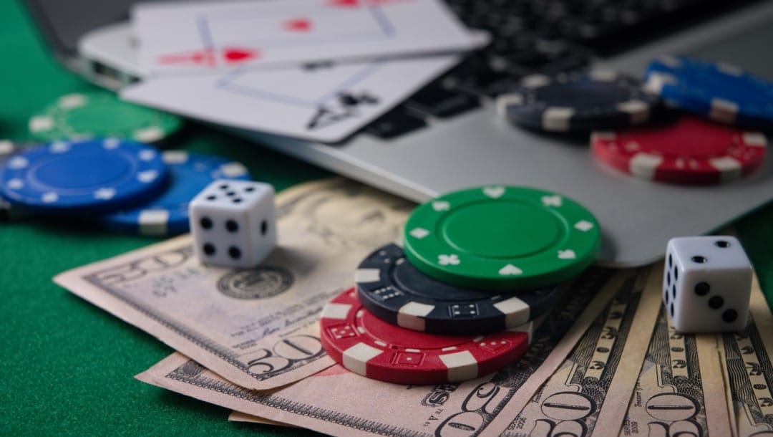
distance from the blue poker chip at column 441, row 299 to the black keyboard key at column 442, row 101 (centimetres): 9.3
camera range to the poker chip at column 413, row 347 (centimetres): 26.2
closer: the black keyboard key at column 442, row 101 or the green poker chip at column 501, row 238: green poker chip
